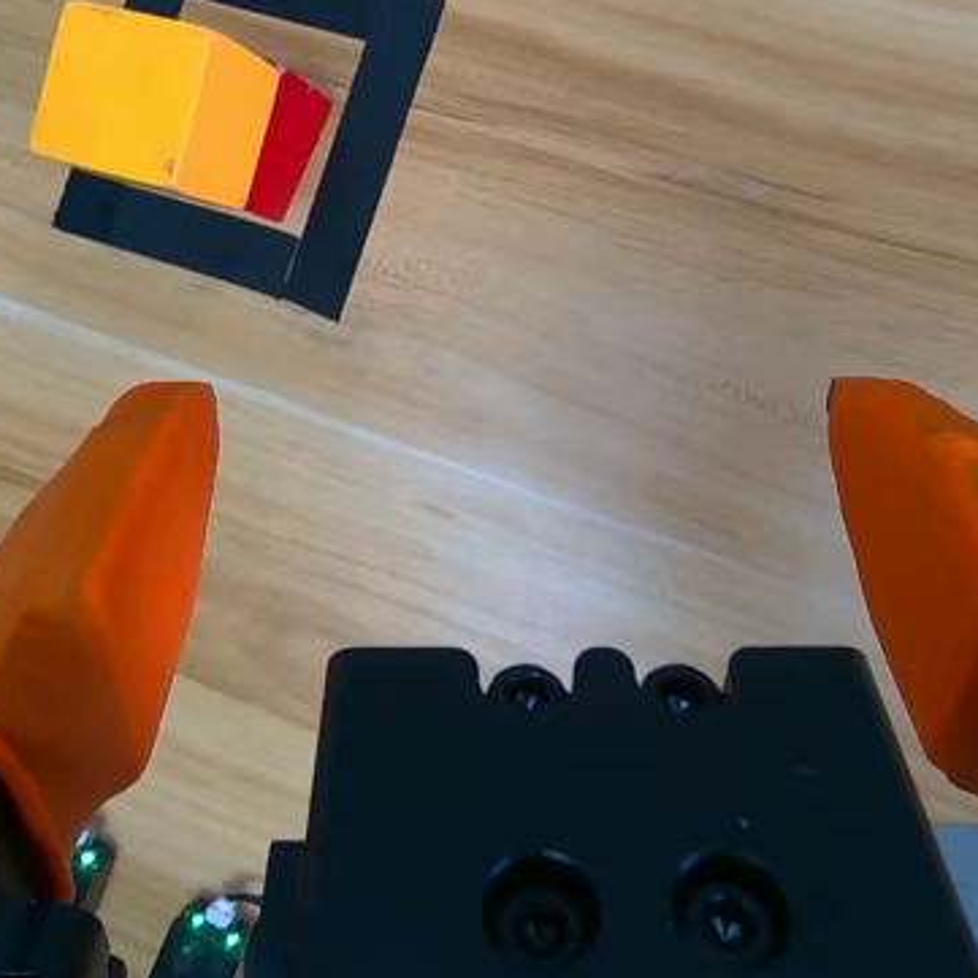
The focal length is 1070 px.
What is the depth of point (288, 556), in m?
0.320
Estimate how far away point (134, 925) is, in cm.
32.6
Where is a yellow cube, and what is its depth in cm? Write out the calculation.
Pixel: (161, 104)
Edge pixels: (46, 73), (266, 129)
Apparent size = √((266 - 46)² + (129 - 73)²) = 227 px
Physical size ≈ 5.4 cm
Distance = focal length · physical size / apparent size = 1070 · 5.4 / 227 = 25.5 cm
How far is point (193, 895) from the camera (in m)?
0.323
